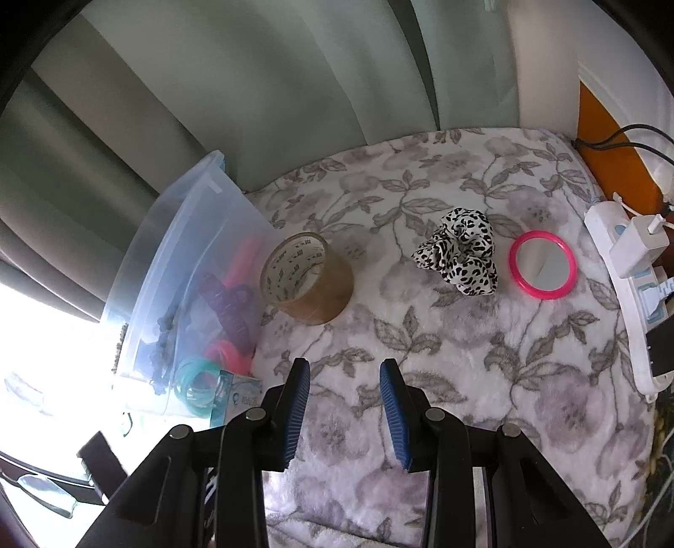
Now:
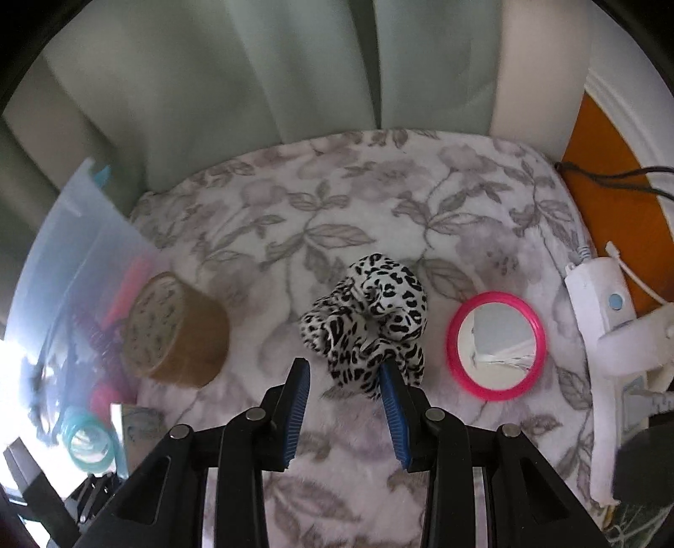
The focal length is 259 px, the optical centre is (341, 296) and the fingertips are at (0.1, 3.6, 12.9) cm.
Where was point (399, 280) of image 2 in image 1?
[475, 217]
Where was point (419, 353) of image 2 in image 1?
[493, 266]
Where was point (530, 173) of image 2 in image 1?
[553, 152]
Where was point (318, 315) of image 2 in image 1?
[427, 248]
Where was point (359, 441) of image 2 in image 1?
[461, 334]
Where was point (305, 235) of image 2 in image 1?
[402, 207]
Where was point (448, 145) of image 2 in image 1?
[491, 137]
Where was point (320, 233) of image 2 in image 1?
[413, 205]
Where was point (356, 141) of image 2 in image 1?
[423, 140]
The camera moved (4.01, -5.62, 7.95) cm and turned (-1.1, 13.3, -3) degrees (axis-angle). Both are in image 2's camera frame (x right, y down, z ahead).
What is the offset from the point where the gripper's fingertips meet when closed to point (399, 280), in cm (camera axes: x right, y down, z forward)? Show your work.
Match in image 1: (475, 217)
Lens distortion: too large to triangulate
Depth by eye ~ 12.9 cm
Right of the camera = (x - centre x) * depth / focal length = (399 - 341) * 12.9 / 259 = 2.9 cm
Down from the camera = (y - centre y) * depth / focal length = (280 - 296) * 12.9 / 259 = -0.8 cm
Offset = (right, down, depth) - fingertips = (2.9, -0.8, 12.9) - (0.1, 3.6, 12.9) = (2.8, -4.4, 0.0) cm
Is that point where the fingertips would close? no
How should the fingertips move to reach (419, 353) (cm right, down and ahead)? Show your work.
Match in image 1: (493, 266)
Lens distortion: too large to triangulate
Depth by eye ~ 13.7 cm
Right of the camera ~ 4.3 cm
Down from the camera ~ 3.2 cm
Offset = (right, down, depth) - fingertips = (4.3, 3.2, 13.7) - (0.1, 3.6, 12.9) = (4.2, -0.4, 0.8) cm
Is that point where the fingertips would close? maybe
